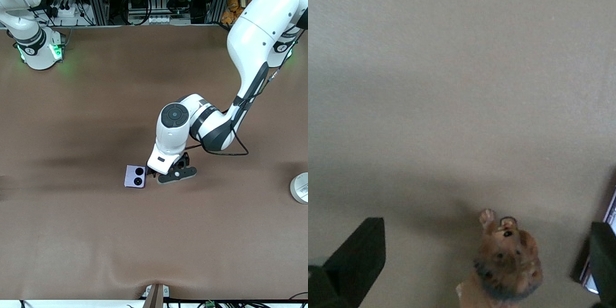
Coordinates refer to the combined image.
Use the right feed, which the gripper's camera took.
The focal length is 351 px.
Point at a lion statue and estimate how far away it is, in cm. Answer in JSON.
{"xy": [506, 268], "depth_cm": 15.5}
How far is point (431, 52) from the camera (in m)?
0.217
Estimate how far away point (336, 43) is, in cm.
21.3
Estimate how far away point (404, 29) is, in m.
0.215
